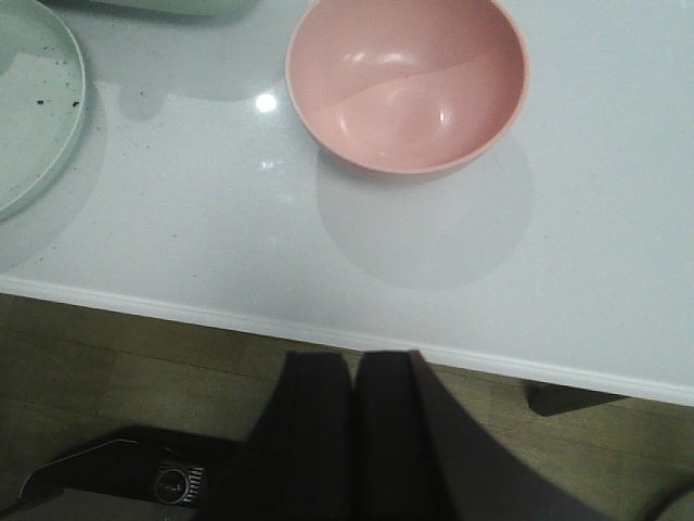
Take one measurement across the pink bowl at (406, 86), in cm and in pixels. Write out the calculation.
Physical size ≈ 13.1 cm
Edge pixels: (288, 86), (526, 86)
Size in the image = 526 - 288 = 238 px
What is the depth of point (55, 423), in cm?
105.5
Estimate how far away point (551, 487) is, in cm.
6.9
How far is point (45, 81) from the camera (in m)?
0.36
